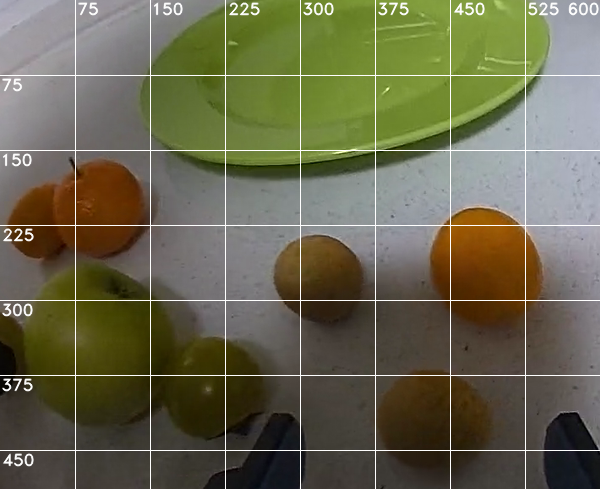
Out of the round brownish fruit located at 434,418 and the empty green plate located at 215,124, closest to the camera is the round brownish fruit.
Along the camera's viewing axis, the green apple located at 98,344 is 13 centimeters out.
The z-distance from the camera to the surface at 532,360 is 14 centimeters.
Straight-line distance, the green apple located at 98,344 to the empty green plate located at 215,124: 13 centimeters.
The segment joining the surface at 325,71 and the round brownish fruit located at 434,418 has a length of 20 centimeters.
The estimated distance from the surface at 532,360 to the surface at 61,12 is 50 centimeters.
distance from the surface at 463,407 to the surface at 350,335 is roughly 5 centimeters
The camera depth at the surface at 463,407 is 12 centimeters.
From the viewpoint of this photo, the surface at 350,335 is 16 centimeters away.
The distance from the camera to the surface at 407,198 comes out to 20 centimeters.
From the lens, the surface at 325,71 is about 27 centimeters away.
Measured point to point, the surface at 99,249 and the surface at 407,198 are 13 centimeters apart.
